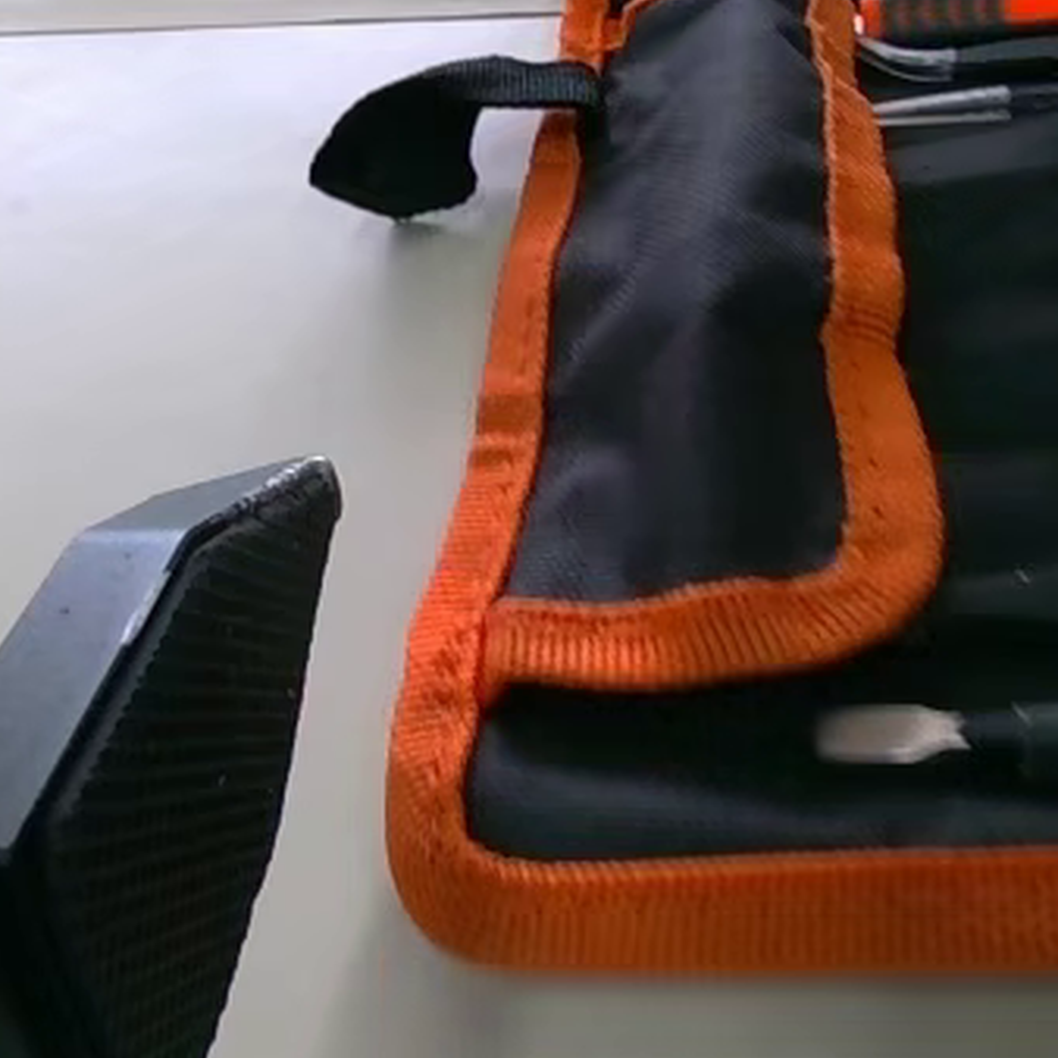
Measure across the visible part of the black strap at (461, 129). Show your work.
Real span: about 5.0 cm
Endpoints: (318, 187), (597, 75)
Apparent span = sqrt((597 - 318)^2 + (187 - 75)^2) = 301 px
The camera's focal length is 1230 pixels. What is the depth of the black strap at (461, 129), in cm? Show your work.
Distance = focal length * real span / apparent span = 1230 * 5.0 / 301 = 20.4 cm
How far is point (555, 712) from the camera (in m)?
0.129
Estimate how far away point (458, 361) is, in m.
0.187
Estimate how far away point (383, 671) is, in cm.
14.6
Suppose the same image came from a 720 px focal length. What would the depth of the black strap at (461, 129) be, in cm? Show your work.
Distance = focal length * real span / apparent span = 720 * 5.0 / 301 = 12.0 cm
